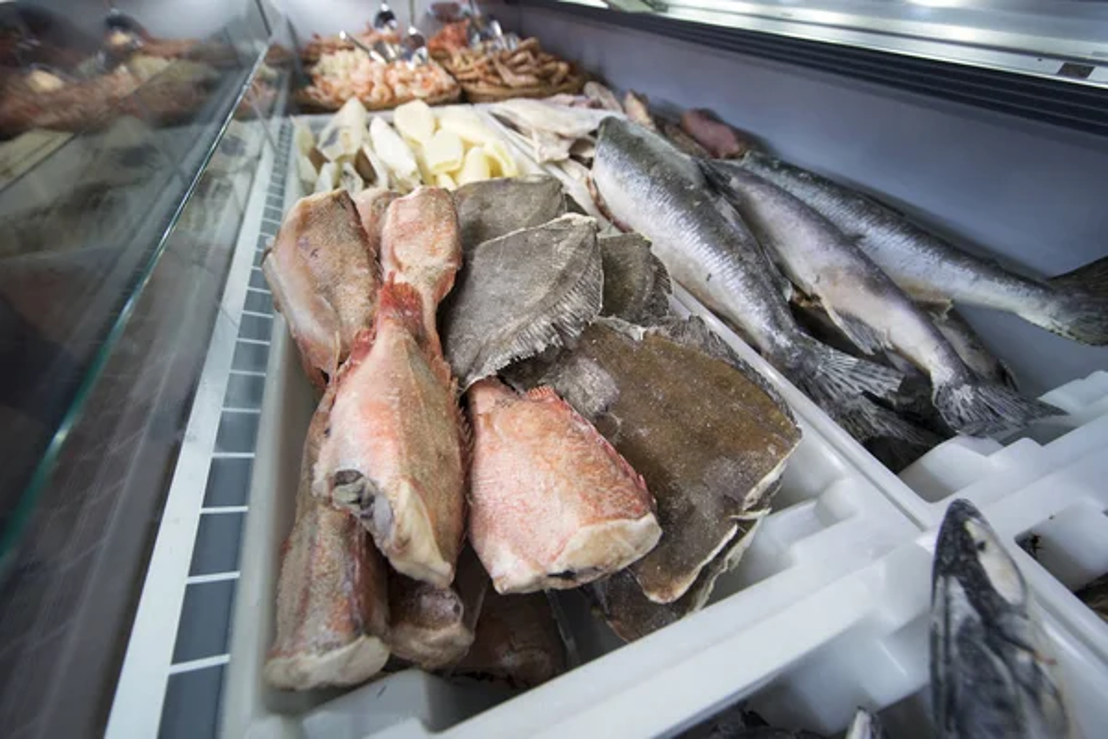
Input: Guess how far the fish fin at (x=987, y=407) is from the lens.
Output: ~488 mm
